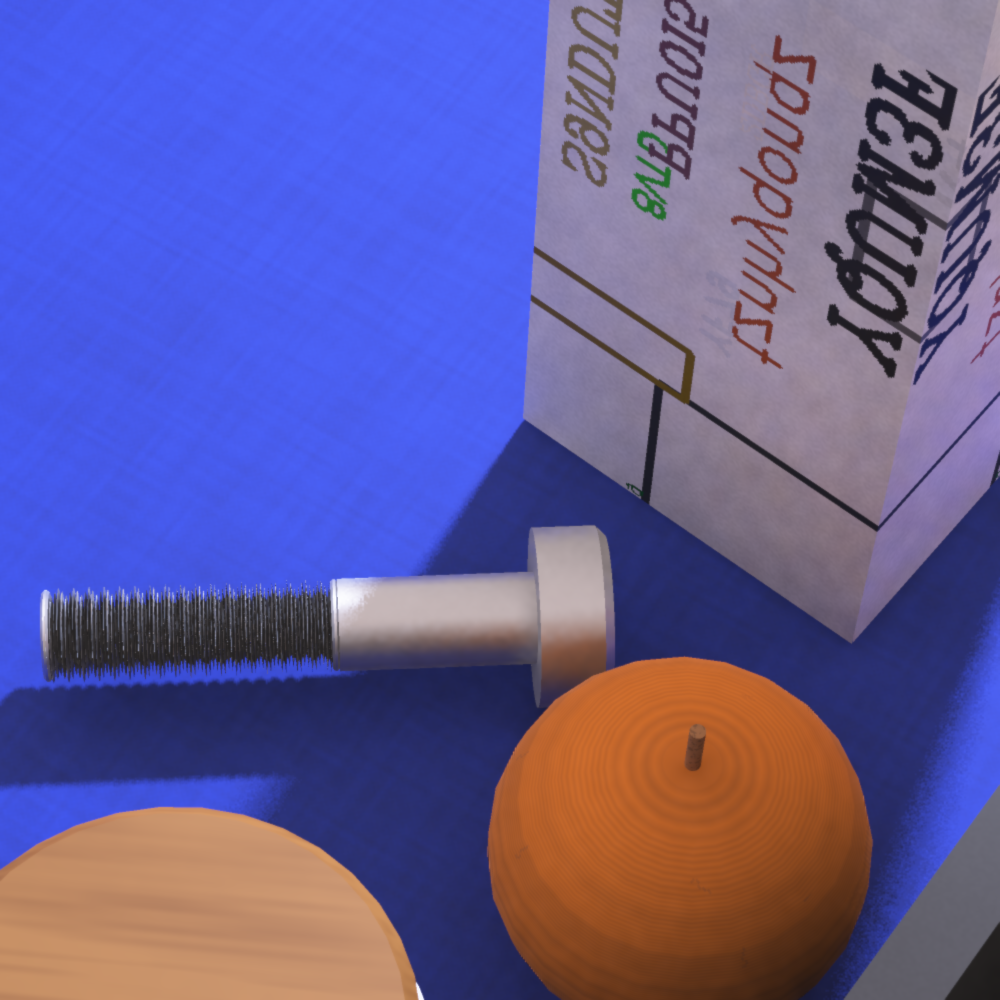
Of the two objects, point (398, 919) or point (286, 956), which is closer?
point (286, 956)

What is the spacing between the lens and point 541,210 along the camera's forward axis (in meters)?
0.57

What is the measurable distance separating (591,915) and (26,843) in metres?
0.11

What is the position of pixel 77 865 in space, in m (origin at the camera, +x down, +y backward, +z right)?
(0.049, -0.466, -0.057)

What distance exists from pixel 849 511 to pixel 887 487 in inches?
0.56

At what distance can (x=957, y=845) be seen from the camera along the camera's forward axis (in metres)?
0.45

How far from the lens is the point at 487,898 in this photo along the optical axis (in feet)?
1.88

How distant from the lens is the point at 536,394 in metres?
0.62

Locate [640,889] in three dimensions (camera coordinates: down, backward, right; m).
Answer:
(0.058, -0.521, 0.021)

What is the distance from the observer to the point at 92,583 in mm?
605

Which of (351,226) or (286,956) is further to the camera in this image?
(351,226)

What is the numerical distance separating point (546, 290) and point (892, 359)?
0.08 metres

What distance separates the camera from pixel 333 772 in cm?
58.6

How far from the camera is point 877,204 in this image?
50.9 centimetres

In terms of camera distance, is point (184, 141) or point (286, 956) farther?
point (184, 141)

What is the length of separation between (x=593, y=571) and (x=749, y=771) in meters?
0.06

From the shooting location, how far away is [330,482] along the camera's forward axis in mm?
617

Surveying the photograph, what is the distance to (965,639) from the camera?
1.981 ft

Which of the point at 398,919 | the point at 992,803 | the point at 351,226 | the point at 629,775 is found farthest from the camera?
the point at 351,226

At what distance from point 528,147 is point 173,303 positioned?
0.248ft

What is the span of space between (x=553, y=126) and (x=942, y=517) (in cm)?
10.6

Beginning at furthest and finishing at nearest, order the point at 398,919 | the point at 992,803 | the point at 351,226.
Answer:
the point at 351,226 > the point at 398,919 > the point at 992,803

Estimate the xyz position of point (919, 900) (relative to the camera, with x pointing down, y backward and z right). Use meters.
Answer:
(0.051, -0.443, 0.053)
